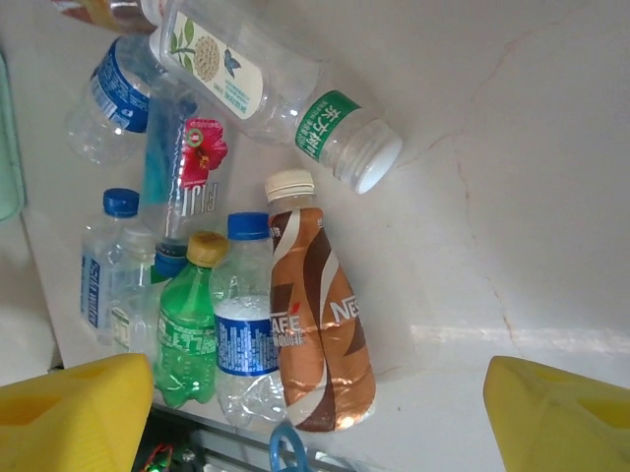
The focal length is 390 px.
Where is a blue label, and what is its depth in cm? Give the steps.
Position in the image: (246, 349)
Edge pixels: (246, 322), (246, 376)
Size in the image = 376 − 322 = 54 px
Physical size ≈ 3.9 cm
Depth = focal length × physical size ÷ size in the image = 390 × 3.9 ÷ 54 = 28.2 cm
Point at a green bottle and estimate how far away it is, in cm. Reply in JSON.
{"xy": [187, 356], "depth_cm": 30.8}
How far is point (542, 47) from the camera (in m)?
0.178
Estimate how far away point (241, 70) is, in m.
0.208
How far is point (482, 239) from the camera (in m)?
0.210
